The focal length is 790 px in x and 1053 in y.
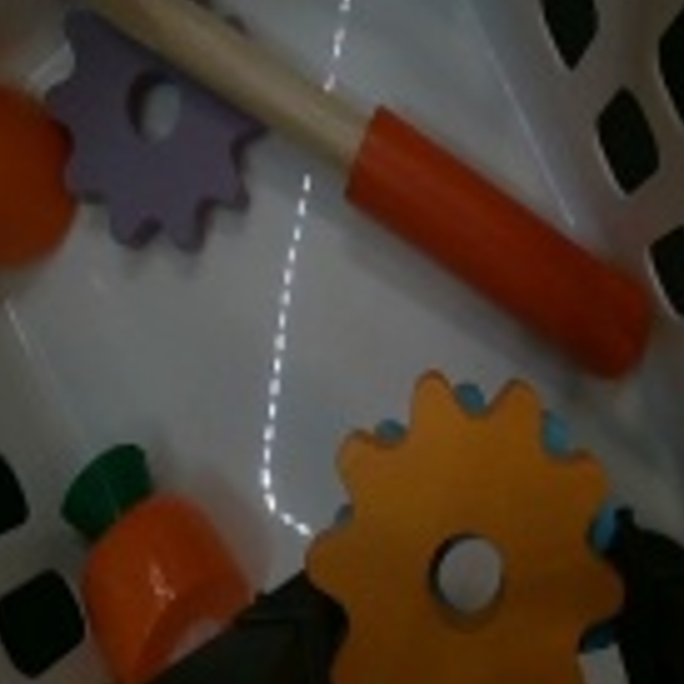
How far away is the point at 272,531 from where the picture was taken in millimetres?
223

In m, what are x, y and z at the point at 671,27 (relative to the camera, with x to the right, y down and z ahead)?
(0.063, -0.045, 0.147)

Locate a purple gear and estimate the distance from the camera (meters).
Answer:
[157, 152], 0.221 meters

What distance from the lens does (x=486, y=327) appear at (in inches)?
8.46

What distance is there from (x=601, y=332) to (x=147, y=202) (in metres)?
0.12

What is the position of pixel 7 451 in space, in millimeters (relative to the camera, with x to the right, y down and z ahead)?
(-84, 22, 212)

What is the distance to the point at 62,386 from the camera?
23.1cm

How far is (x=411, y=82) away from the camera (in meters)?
0.22

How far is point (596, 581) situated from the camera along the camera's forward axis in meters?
0.12

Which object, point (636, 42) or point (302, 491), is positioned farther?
point (302, 491)

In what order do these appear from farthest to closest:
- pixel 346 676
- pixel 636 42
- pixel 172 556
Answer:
pixel 172 556 → pixel 636 42 → pixel 346 676

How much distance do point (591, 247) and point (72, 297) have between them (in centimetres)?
14.4

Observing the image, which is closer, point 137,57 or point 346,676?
point 346,676

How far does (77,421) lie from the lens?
0.23m

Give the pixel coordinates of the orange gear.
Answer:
(466,571)

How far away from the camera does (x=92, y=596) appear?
0.20m

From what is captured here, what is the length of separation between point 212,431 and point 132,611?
0.153ft

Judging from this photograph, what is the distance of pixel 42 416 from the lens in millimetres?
227

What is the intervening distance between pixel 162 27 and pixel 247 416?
7.8cm
